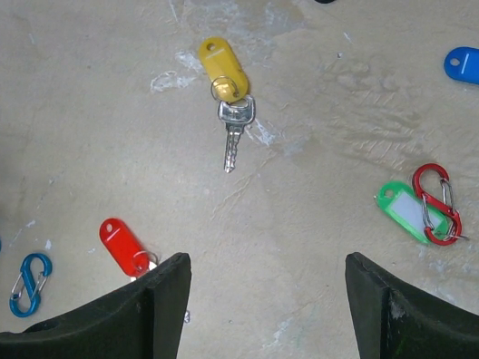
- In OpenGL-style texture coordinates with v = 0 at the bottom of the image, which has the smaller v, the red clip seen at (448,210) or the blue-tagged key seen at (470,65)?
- The red clip
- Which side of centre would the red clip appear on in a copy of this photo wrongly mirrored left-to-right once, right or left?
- Left
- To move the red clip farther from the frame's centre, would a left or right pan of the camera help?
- Left
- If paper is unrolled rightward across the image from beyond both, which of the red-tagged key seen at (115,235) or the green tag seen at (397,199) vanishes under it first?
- The red-tagged key
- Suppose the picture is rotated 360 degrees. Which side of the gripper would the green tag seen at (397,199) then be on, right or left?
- Right
